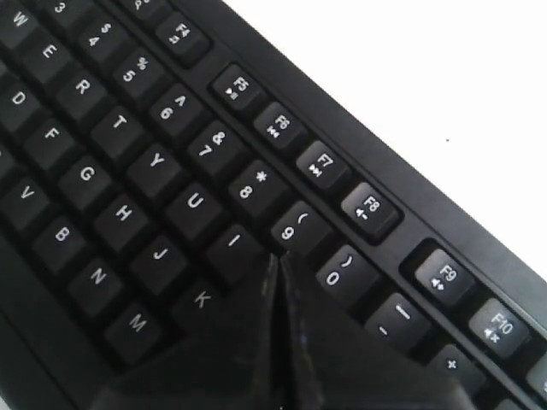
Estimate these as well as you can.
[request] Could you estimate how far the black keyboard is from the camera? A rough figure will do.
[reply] Close to 14 cm.
